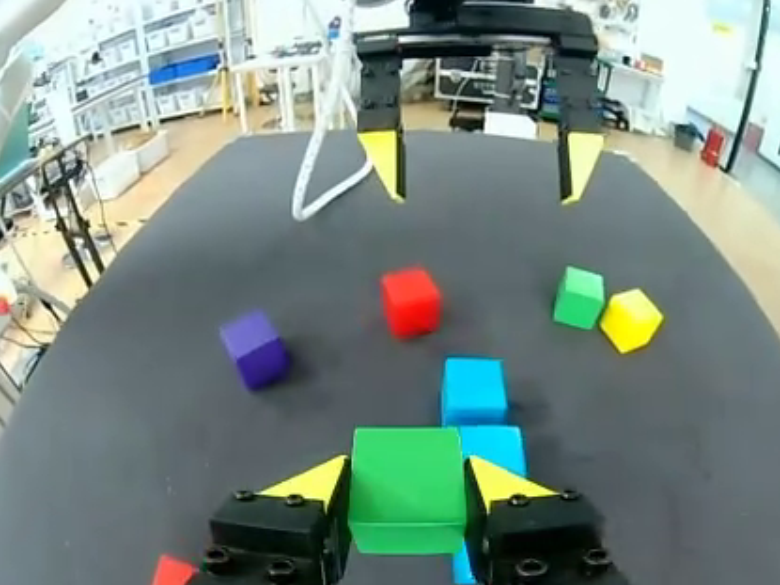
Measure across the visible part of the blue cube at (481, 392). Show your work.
True size ≈ 3.1 cm
Opposite edges: (442, 392), (504, 392)
Apparent size = 504 - 442 = 62 px
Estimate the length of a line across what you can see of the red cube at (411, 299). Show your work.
True size ≈ 4.3 cm
Opposite edges: (404, 269), (419, 333)
Apparent size = sqrt((419 - 404)^2 + (333 - 269)^2) = 66 px
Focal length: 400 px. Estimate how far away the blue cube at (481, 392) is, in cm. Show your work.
Depth = focal length * true size / apparent size = 400 * 3.1 / 62 = 20.0 cm
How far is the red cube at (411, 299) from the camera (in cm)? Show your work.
Depth = focal length * true size / apparent size = 400 * 4.3 / 66 = 26.1 cm
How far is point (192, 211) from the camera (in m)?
0.383
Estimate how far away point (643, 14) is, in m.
2.866
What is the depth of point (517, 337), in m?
0.266
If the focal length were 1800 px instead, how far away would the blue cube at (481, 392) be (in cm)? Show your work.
Depth = focal length * true size / apparent size = 1800 * 3.1 / 62 = 90.0 cm
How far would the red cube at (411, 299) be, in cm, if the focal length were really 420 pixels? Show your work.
Depth = focal length * true size / apparent size = 420 * 4.3 / 66 = 27.4 cm
